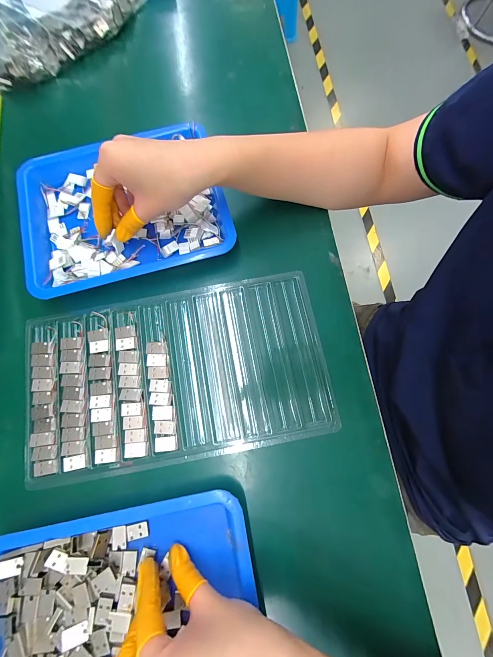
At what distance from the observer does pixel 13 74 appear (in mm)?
354

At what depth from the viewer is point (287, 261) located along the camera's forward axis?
309mm

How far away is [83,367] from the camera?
27.5cm

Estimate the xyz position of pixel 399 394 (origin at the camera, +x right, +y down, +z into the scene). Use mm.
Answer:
(194, 84, 351)

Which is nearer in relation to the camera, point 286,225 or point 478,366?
point 478,366

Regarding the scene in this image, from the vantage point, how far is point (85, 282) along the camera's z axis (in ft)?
0.91

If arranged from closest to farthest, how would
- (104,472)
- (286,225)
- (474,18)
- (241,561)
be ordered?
(241,561), (104,472), (286,225), (474,18)

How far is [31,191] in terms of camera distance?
1.025ft

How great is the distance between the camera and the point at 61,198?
0.32m

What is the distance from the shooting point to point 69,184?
32.7 centimetres

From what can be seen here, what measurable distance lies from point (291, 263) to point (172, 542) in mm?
289

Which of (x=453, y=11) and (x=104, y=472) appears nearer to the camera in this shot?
(x=104, y=472)

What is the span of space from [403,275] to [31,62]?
3.808ft

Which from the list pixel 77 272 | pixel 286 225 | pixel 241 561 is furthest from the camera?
pixel 286 225

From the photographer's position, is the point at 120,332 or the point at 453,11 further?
the point at 453,11

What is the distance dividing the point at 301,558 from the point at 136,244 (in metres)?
0.35

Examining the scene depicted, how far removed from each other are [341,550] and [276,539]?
5.8 centimetres

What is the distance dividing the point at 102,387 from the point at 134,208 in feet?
0.57

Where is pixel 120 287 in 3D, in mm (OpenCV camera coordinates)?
(-138, -45, 304)

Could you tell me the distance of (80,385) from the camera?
271 millimetres

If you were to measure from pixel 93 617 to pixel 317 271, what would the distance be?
1.189 feet

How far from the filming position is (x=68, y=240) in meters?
0.31

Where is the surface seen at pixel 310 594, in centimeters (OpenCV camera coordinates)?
(5.4, 22.8, 23.7)
